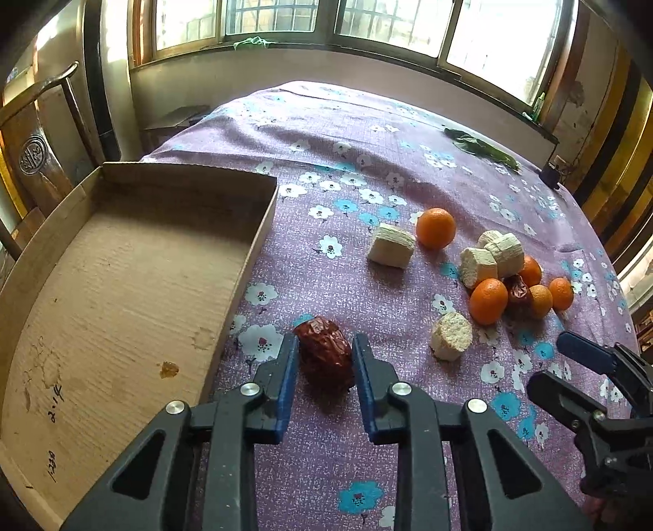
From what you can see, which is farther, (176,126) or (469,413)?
(176,126)

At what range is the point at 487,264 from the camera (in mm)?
169

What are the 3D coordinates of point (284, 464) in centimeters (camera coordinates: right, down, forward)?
(-2.2, 9.9, 10.3)

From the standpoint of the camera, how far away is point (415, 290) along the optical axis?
0.18 metres

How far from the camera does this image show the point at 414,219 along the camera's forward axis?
0.23 metres

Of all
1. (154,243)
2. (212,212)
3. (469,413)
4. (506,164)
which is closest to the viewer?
(469,413)

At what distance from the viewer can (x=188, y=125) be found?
96.9 centimetres

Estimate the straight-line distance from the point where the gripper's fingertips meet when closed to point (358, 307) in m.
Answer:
0.04

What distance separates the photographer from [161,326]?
0.13m

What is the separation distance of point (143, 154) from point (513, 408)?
2.17 metres

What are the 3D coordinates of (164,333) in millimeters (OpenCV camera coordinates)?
(-97, 35, 126)

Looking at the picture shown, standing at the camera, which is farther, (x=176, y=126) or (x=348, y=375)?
(x=176, y=126)

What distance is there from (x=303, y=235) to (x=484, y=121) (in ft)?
4.31

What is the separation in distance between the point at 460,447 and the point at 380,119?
49.3 centimetres

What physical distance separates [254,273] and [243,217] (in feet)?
0.17

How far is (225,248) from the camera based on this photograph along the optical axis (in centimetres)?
17.1

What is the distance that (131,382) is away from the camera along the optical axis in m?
0.10

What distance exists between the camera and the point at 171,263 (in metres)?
0.15

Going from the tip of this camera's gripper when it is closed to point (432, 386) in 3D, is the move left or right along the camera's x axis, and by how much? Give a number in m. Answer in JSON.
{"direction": "right", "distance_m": 0.068}

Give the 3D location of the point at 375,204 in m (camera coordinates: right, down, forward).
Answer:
(0.049, -0.069, 0.237)

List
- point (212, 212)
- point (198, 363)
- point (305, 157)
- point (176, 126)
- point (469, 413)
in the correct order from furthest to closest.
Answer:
point (176, 126)
point (305, 157)
point (212, 212)
point (198, 363)
point (469, 413)

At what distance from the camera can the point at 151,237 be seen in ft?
0.54

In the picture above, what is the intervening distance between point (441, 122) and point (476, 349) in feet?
1.82

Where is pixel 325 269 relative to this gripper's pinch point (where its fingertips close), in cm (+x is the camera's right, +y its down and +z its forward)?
(0.0, -3.9, 5.2)

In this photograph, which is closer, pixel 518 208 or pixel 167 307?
pixel 167 307

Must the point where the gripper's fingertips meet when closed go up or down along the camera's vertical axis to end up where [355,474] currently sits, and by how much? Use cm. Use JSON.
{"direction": "down", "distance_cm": 7.2}

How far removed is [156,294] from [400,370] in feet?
0.54
